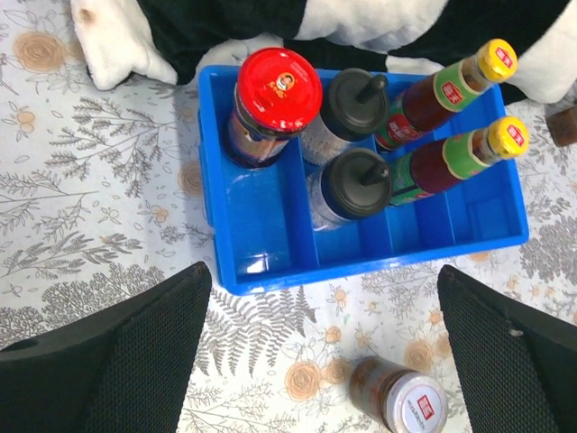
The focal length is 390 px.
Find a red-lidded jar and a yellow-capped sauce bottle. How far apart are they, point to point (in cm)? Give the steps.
Red-lidded jar: pixel (277, 92), depth ≈ 29.0 cm
Yellow-capped sauce bottle: pixel (444, 92), depth ≈ 35.1 cm
Difference across the image ≈ 14.5 cm
Depth difference = 35.1 − 29.0 = 6.1 cm
Distance = √(difference across the image² + depth difference²) = √(14.5² + 6.1²) = 15.7 cm
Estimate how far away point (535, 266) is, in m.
0.561
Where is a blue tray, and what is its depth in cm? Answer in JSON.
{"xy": [274, 254], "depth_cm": 41.3}
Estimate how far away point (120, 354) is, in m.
0.084
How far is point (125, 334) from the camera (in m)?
0.086
